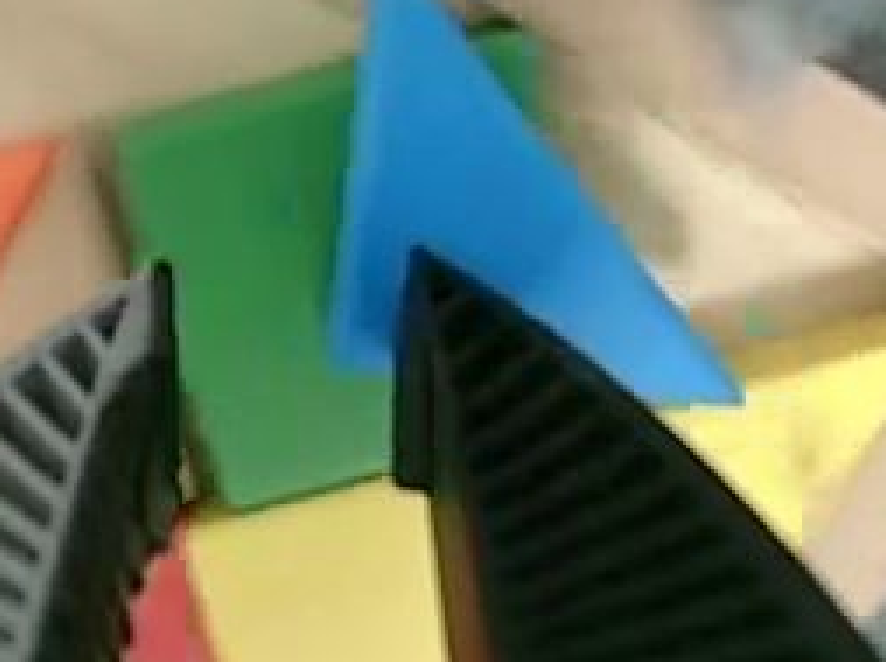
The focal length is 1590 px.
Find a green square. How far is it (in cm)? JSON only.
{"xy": [232, 180], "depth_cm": 13.1}
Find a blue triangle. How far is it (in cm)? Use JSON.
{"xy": [450, 173], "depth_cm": 12.8}
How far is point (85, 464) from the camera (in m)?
0.102
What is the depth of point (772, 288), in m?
0.142
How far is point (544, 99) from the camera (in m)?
0.137
